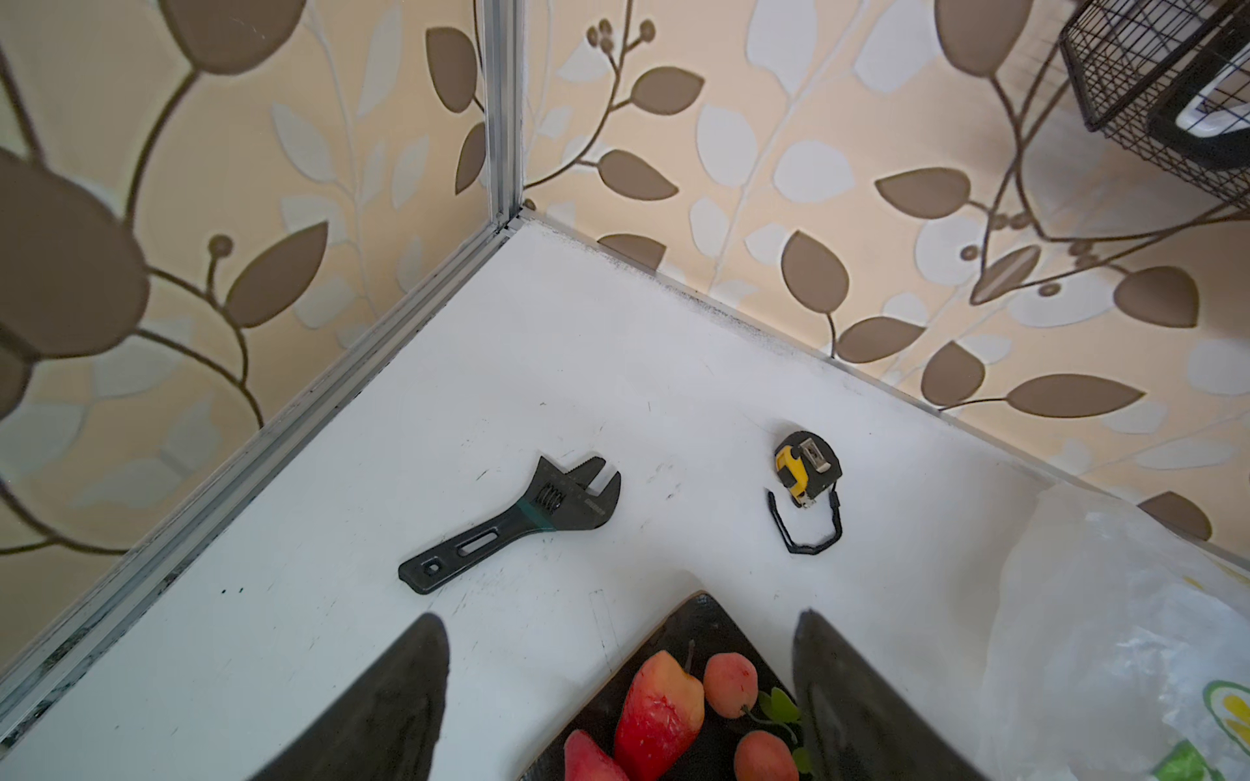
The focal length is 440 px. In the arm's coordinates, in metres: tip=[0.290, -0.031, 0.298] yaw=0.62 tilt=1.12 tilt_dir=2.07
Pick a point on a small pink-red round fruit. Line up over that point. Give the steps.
Small pink-red round fruit: pixel (731, 685)
Where the gripper would land: (523, 711)
Error right in the picture ≈ 0.145 m
Error up in the picture ≈ 0.013 m
Picture right, in the arm's axes = (cos(yaw), sin(yaw)) = (cos(0.62), sin(0.62)) = (0.814, 0.581)
Picture up, in the arm's axes = (-sin(yaw), cos(yaw)) = (-0.581, 0.814)
Move = error right · picture right + error up · picture up = 0.145 · (0.814, 0.581) + 0.013 · (-0.581, 0.814) = (0.110, 0.095) m
Goal = tip + move = (0.290, -0.031) + (0.110, 0.095) = (0.400, 0.064) m
Distance to move = √(0.110² + 0.095²) = 0.145 m
Already lined up (within 0.02 m)? 0.145 ≥ 0.02, so no
